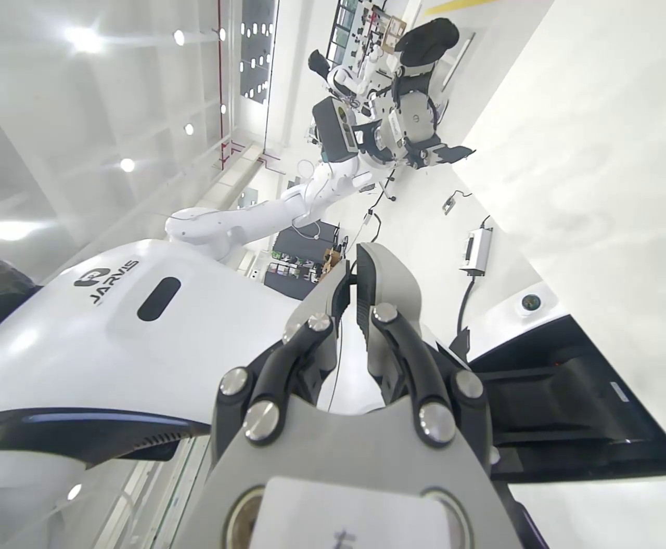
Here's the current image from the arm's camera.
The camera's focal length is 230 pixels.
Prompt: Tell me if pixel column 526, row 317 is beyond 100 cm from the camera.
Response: no

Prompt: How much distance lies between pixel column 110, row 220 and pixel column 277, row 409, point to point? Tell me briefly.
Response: 619.0 cm or so.

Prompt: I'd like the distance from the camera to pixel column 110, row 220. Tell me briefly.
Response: 428.8 cm.

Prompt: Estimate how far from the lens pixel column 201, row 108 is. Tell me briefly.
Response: Roughly 549.7 cm.

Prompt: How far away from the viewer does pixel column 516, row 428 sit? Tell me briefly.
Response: 58.3 cm.

